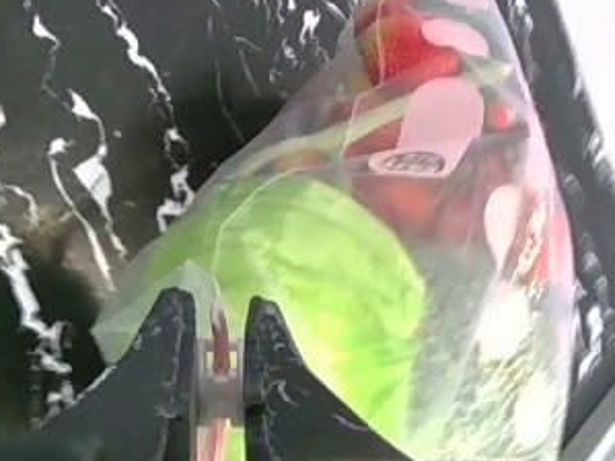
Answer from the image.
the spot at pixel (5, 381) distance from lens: 11.0 inches.
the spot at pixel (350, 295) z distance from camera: 7.8 inches.
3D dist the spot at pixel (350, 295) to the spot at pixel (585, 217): 17.2 inches.
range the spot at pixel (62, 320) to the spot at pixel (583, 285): 15.6 inches.
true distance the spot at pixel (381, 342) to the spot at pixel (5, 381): 5.9 inches.
